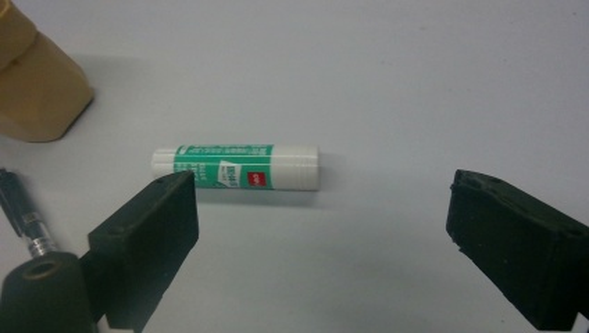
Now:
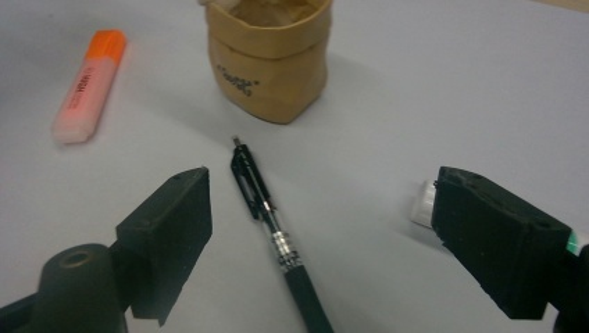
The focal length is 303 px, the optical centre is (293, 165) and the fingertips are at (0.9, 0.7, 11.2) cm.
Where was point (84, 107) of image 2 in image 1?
out of view
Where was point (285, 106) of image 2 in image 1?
[37, 123]
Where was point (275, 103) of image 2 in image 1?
[24, 124]
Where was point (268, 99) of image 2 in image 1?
[14, 122]
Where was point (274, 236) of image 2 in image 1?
[31, 244]
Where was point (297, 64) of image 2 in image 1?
[11, 81]
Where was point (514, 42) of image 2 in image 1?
out of view
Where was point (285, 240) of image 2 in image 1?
[41, 245]
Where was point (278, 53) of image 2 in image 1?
out of view
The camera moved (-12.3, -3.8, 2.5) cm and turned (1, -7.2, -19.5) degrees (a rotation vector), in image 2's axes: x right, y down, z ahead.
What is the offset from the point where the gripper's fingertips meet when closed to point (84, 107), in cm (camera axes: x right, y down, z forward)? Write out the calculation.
In image 1: out of view, so can't triangulate
Depth ≈ 21.1 cm
Right of the camera ≈ -14.7 cm
Down from the camera ≈ -4.1 cm
Offset = (right, down, depth) - fingertips = (-14.7, -4.1, 21.1) - (0.9, 0.7, 11.2) = (-15.6, -4.8, 9.9) cm
Would the fingertips close on that exact spot? no
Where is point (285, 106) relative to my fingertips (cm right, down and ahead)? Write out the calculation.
In image 1: (37, 123)
Lens distortion: small
Without the rotation = (37, 123) rotated by (-1, 7.2, 19.5) degrees = (121, 62)
Disparity in x = 121 - 285 = -164 px
Pixels from centre = 121 - 293 = -172 px
Depth = (focal length * move right - pixels from centre * move ahead) / disparity = (303 * (-12.3) - (-172) * 2.5) / (-164) = (-3726.9 - (-430)) / (-164) = -3296.9 / (-164) = 20.1 cm
Right of the camera = (x - centre x) * depth / focal length = (285 - 293) * 20.1 / 303 = -0.5 cm
Down from the camera = (y - centre y) * depth / focal length = (106 - 165) * 20.1 / 303 = -3.9 cm
Offset = (right, down, depth) - fingertips = (-0.5, -3.9, 20.1) - (0.9, 0.7, 11.2) = (-1.4, -4.6, 8.9) cm
Would the fingertips close on that exact spot? no
